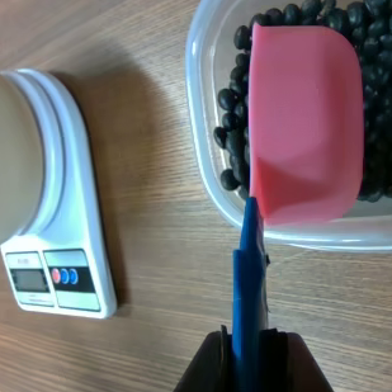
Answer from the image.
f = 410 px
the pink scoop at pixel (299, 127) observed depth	12.2cm
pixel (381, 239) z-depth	13.6cm
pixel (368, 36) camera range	16.7cm
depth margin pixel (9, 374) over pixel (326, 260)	29.5cm
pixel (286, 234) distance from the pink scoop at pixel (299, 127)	5.4cm
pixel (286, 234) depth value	16.2cm
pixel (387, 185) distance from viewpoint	16.1cm
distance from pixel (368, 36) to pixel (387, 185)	6.5cm
